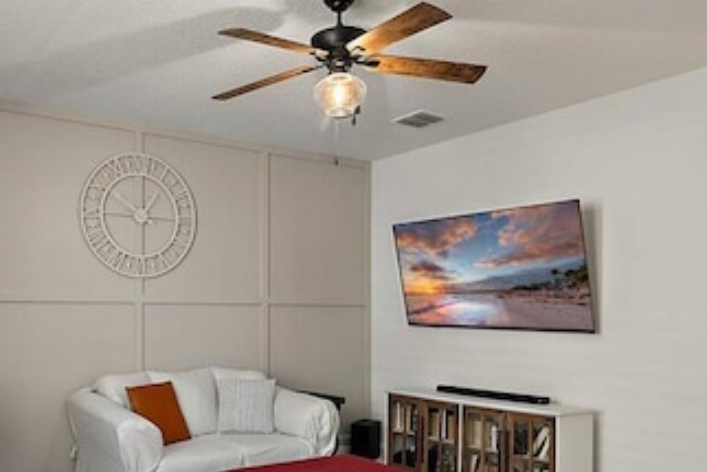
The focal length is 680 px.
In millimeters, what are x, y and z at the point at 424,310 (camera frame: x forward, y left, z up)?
(5617, -545, -618)

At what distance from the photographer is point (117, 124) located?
4.65 metres

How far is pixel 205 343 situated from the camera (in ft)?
16.3

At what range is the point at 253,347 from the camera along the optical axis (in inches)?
207

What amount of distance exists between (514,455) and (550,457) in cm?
24

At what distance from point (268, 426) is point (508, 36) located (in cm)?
277

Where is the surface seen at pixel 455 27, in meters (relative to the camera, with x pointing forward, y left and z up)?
(3.55, -0.45, 0.98)

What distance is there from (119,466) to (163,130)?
246cm

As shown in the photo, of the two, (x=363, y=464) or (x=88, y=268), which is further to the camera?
(x=88, y=268)

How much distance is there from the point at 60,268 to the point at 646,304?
3700mm

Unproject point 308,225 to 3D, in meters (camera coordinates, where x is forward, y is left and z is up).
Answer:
(5.77, 0.40, 0.08)

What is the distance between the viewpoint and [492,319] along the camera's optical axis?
5.13m

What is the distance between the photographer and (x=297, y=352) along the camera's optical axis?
557 centimetres

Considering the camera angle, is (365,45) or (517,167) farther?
(517,167)

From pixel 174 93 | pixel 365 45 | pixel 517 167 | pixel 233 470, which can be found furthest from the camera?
pixel 517 167

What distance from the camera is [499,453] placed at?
453cm

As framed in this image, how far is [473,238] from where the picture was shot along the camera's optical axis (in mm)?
5218

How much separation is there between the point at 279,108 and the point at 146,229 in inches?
49.6

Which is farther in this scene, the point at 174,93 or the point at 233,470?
the point at 174,93

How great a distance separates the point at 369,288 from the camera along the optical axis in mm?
6176

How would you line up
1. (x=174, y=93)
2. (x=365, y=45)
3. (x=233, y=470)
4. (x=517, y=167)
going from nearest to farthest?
(x=365, y=45) → (x=233, y=470) → (x=174, y=93) → (x=517, y=167)

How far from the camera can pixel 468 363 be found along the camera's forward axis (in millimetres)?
5335

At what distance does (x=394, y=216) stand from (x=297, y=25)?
288 cm
